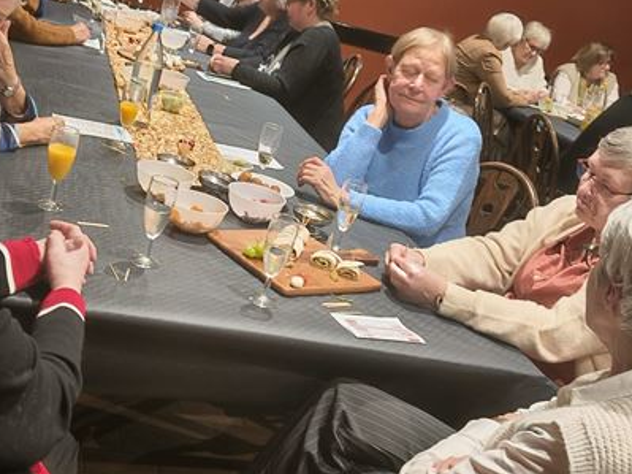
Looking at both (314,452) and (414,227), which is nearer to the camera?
(314,452)

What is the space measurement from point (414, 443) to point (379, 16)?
19.8 feet

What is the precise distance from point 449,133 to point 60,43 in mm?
1772

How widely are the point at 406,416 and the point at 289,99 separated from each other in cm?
241

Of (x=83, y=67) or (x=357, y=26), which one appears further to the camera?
(x=357, y=26)

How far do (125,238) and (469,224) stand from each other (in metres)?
2.32

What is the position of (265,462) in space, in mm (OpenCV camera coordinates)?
(-106, 457, 1654)

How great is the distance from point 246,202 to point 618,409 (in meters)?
0.98

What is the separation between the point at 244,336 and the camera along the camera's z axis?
4.66ft

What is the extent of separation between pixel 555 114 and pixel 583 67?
0.98 meters

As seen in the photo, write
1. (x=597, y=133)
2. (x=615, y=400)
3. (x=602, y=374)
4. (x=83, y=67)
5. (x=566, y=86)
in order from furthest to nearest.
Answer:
1. (x=566, y=86)
2. (x=597, y=133)
3. (x=83, y=67)
4. (x=602, y=374)
5. (x=615, y=400)

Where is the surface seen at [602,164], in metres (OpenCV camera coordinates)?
(0.64, -0.16, 1.89)

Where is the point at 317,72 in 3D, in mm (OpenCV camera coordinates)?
(3, -771, 3785)

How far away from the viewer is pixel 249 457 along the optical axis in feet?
7.87

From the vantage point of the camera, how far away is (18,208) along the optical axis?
1.61 metres

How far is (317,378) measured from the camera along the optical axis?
163 centimetres

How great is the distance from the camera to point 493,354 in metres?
1.67

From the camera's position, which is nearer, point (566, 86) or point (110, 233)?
point (110, 233)

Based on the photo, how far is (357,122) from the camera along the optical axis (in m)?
2.62

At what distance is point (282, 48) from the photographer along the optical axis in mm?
4155

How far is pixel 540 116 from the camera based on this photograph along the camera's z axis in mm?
4406

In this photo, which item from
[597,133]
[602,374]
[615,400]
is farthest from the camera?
[597,133]

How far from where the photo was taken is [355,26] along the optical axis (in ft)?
23.2
